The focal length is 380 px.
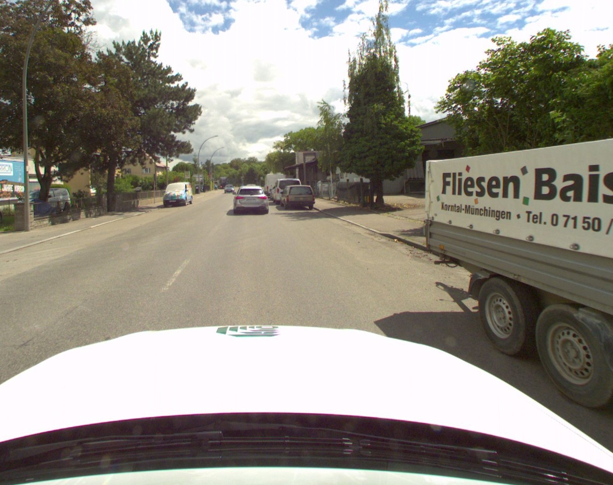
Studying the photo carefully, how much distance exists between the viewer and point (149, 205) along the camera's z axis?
2921cm

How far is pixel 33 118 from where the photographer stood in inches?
596

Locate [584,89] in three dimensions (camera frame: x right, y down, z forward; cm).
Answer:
(463, -261, 706)

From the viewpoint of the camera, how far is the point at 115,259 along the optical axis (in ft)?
25.2

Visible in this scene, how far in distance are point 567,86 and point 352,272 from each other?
5517 mm

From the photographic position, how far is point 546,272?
3.18 m

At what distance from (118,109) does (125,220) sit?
5.34 meters

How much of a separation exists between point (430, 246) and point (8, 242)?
12179 millimetres

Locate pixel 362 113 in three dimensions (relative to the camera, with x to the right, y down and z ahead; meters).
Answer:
(2.77, -6.58, 19.76)

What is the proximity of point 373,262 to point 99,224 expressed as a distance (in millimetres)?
13109

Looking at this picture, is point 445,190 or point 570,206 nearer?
point 570,206

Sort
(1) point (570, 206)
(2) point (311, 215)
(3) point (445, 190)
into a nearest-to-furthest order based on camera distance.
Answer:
(1) point (570, 206)
(3) point (445, 190)
(2) point (311, 215)

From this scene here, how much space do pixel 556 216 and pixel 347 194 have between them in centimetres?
2155

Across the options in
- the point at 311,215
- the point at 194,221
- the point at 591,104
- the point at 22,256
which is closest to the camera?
the point at 591,104

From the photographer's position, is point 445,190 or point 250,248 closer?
point 445,190

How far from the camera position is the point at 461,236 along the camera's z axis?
14.0ft

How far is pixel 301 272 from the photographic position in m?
6.73

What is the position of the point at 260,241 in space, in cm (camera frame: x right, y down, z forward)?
(-129, -4, 1003)

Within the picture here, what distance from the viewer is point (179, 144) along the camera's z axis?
2724cm

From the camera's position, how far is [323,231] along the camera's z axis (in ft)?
40.3

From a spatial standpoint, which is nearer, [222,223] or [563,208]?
[563,208]

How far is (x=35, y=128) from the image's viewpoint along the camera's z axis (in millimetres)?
14262

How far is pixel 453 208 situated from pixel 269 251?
4984 millimetres
